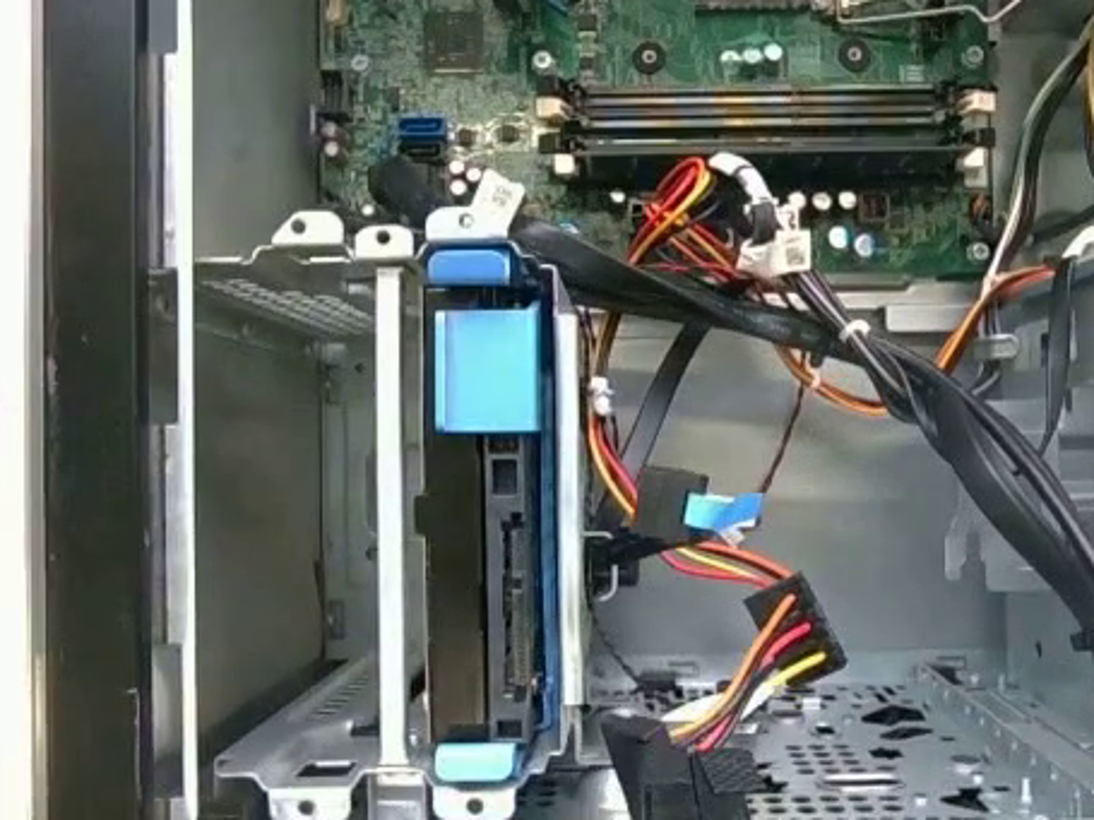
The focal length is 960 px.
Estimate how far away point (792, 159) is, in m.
0.321
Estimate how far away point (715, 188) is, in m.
0.286
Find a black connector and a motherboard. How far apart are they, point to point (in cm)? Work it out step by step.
Black connector: at (763, 607), depth ≈ 22.8 cm
Motherboard: at (575, 18), depth ≈ 34.7 cm
Gap across the image ≈ 19.9 cm
Depth gap = 34.7 - 22.8 = 11.9 cm
Total distance = √(gap across the image² + depth gap²) = √(19.9² + 11.9²) = 23.2 cm
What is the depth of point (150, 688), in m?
0.190
